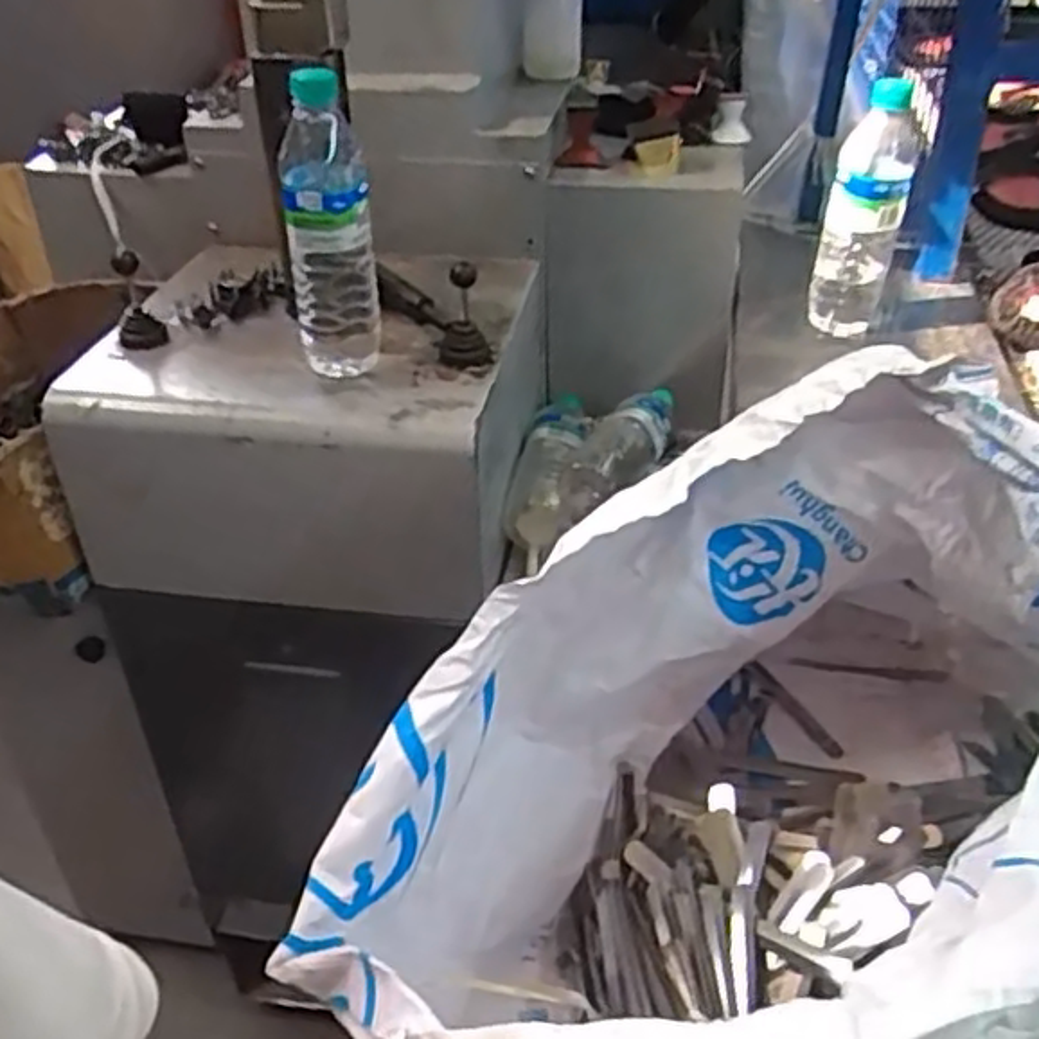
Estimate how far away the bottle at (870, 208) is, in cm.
94.4
